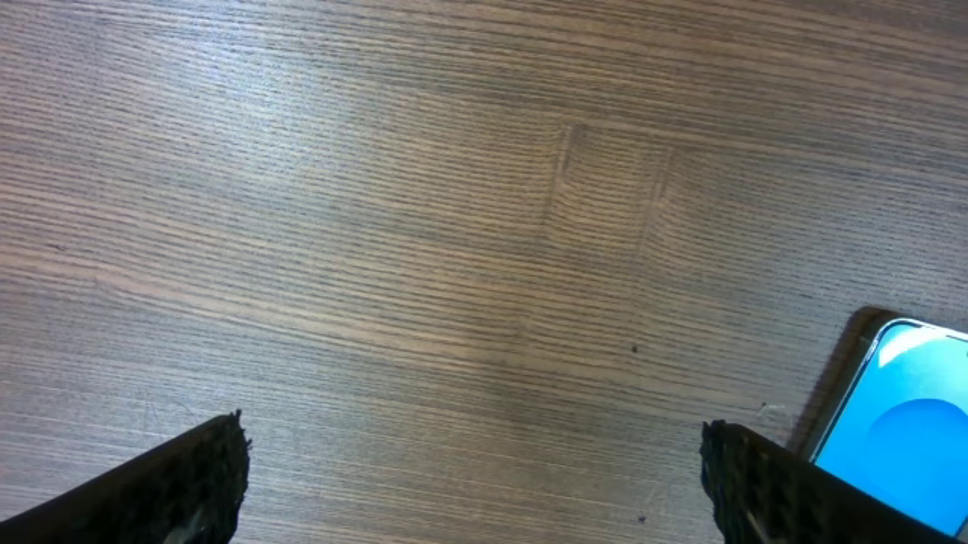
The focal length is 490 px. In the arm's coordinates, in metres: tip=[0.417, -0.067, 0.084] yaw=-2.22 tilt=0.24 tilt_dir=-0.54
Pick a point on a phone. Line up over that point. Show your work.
Phone: pixel (893, 437)
Going straight down, the gripper lands at: (489, 307)
Offset right in the image ≈ 0.158 m
Offset up in the image ≈ -0.049 m
Image right, in the arm's axes = (cos(yaw), sin(yaw)) = (cos(-2.22), sin(-2.22)) = (-0.605, -0.797)
Image up, in the arm's axes = (-sin(yaw), cos(yaw)) = (0.797, -0.605)
Move = offset right · image right + offset up · image up = 0.158 · (-0.605, -0.797) + (-0.049) · (0.797, -0.605) = (-0.135, -0.096) m
Target = tip + move = (0.417, -0.067) + (-0.135, -0.096) = (0.282, -0.163) m
Distance to move = √((-0.135)² + (-0.096)²) = 0.166 m
Already lined up (within 0.02 m)? 0.166 ≥ 0.02, so no
